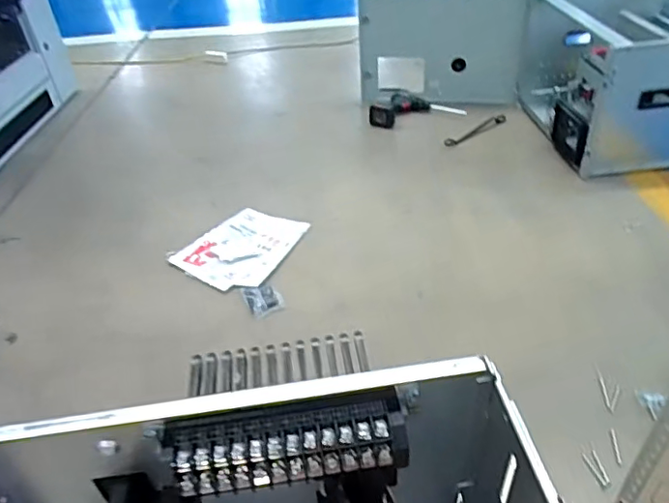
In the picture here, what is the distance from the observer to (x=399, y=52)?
1991 millimetres

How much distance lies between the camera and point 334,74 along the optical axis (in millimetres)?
2313

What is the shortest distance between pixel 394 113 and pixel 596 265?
950 mm

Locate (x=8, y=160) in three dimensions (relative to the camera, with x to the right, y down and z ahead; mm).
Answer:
(-1094, -306, 1819)

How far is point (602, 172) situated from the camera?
1.517 meters

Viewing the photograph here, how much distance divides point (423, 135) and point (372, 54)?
42.3 centimetres

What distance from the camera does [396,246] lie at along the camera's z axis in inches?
51.93

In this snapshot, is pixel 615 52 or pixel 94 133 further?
pixel 94 133

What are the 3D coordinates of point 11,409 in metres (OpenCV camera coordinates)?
(-0.637, 0.312, 1.069)

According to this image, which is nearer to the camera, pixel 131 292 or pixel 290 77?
pixel 131 292

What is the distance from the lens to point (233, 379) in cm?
28.2

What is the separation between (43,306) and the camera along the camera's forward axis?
4.164 feet

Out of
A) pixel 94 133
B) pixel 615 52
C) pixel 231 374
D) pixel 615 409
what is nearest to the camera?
pixel 231 374

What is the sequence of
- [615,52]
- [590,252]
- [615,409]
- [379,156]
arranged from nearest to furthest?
[615,409], [590,252], [615,52], [379,156]

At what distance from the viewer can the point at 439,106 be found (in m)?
1.924

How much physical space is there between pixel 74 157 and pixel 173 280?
39.05 inches

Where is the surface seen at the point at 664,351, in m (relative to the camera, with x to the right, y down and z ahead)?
(0.595, 0.180, 0.979)

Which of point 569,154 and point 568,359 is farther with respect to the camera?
point 569,154

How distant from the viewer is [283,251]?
1348 mm

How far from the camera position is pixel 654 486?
0.672 meters

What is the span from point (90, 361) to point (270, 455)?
1049 mm

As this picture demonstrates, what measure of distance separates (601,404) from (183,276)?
3.041ft

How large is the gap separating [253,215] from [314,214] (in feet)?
0.550
